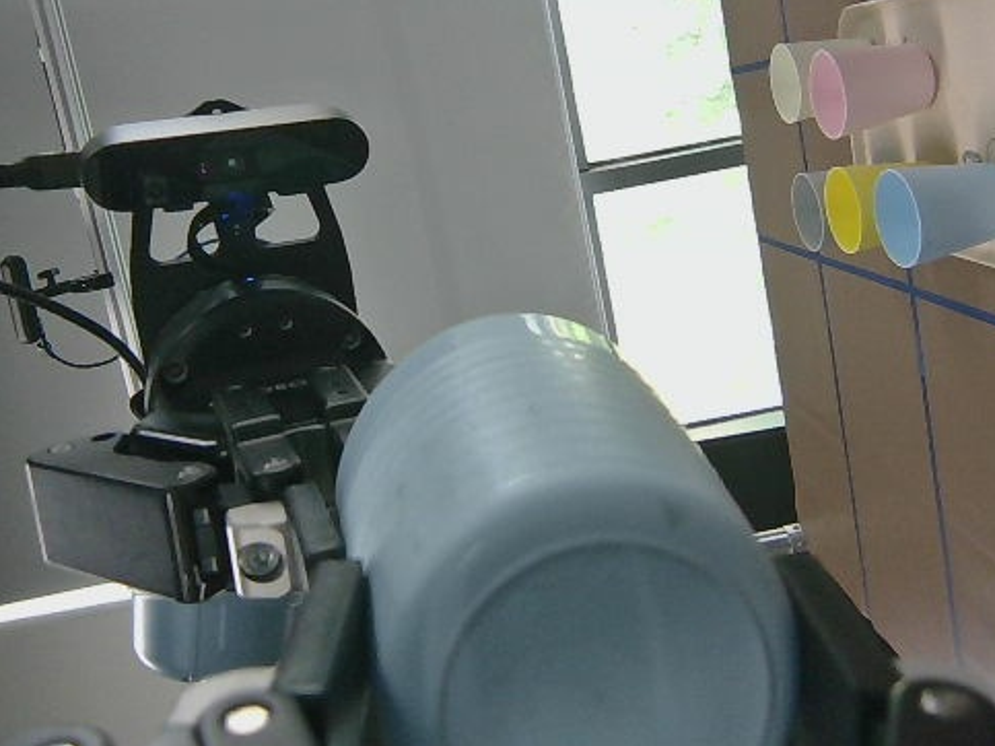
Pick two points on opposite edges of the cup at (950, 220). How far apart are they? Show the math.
Real size ≈ 6.6 cm
Edge pixels: (937, 165), (958, 251)
Apparent size = √((958 - 937)² + (251 - 165)²) = 89 px
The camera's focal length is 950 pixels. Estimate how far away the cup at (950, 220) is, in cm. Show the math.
Depth = focal length · real size / apparent size = 950 · 6.6 / 89 = 70.4 cm
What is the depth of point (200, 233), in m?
0.301
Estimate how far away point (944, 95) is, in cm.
78.4
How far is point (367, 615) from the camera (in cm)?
13.5
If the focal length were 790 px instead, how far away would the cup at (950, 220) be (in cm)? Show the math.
Depth = focal length · real size / apparent size = 790 · 6.6 / 89 = 58.6 cm
